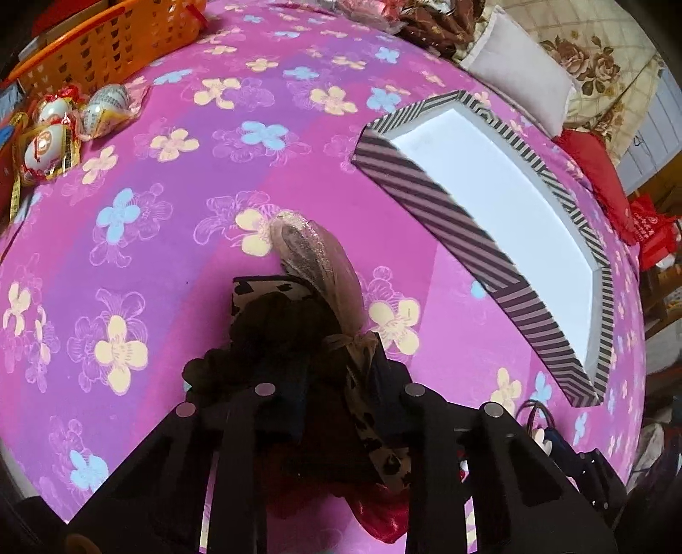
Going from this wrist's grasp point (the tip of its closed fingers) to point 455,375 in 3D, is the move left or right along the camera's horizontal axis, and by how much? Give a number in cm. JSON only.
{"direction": "right", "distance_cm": 7.4}

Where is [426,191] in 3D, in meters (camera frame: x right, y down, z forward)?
(0.057, -0.056, 0.155)

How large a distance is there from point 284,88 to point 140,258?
0.198 meters

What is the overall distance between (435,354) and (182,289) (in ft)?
0.492

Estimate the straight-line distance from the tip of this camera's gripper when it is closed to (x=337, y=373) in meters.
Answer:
0.025

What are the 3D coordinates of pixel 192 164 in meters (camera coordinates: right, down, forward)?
(-0.101, -0.080, 0.151)

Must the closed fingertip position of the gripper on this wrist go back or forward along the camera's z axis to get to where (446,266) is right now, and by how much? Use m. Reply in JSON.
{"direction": "forward", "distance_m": 0.042}

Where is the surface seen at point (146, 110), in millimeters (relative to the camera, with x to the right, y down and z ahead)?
(-178, -157, 157)

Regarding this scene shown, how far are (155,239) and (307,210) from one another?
96 millimetres

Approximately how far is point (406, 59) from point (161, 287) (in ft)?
1.596

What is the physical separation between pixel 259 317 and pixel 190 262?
0.059 m

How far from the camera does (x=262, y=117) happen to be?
0.597 feet

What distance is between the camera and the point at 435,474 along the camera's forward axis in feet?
0.147

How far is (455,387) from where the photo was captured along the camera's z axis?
0.142m

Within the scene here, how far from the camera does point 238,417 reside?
0.207ft

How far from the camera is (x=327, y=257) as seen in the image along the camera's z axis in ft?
0.421

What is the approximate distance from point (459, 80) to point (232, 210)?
0.501 m

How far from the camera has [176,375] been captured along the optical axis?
108 millimetres

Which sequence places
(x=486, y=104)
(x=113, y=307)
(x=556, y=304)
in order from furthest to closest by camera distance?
(x=486, y=104) > (x=556, y=304) > (x=113, y=307)

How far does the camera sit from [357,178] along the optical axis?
0.591 feet

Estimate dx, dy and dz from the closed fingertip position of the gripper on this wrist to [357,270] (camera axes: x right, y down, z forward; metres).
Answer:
(0.012, -0.040, 0.023)

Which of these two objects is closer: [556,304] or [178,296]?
[178,296]

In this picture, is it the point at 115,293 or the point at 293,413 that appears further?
the point at 115,293

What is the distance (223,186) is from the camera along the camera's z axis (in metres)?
0.151

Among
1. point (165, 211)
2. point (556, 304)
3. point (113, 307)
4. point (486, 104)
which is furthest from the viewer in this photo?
point (486, 104)

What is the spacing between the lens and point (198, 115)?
0.168 metres
